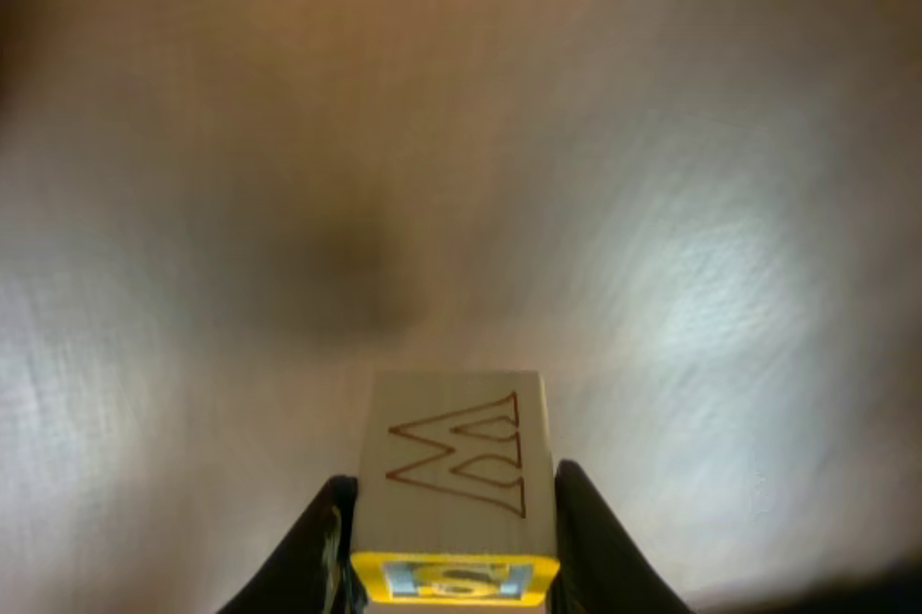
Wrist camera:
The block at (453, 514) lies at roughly 7.8 centimetres from the camera.
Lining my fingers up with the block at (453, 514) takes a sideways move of 0.3 centimetres right.
